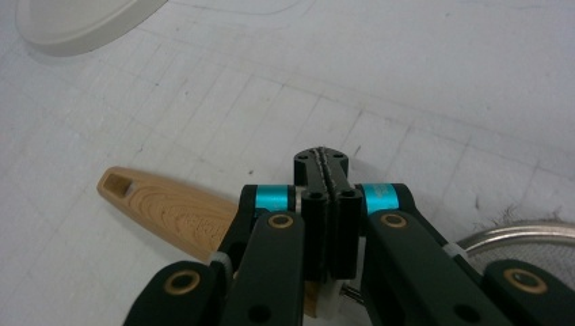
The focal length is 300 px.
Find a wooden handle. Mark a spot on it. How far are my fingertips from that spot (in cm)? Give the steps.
Where the fingertips would meet: at (310, 179), depth ~ 11.2 cm
Wooden handle: at (186, 215), depth ~ 11.8 cm
Forward = object depth - fingertip depth = 11.8 - 11.2 = 0.6 cm
Right of the fingertips ~ -4.9 cm
Down from the fingertips ~ 1.5 cm
Straight-line distance = sqrt(forward**2 + right**2 + down**2) = sqrt(0.6**2 + (-4.9)**2 + 1.5**2) = 5.2 cm
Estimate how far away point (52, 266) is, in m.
0.146
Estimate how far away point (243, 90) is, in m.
0.142
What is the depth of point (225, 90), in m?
0.146
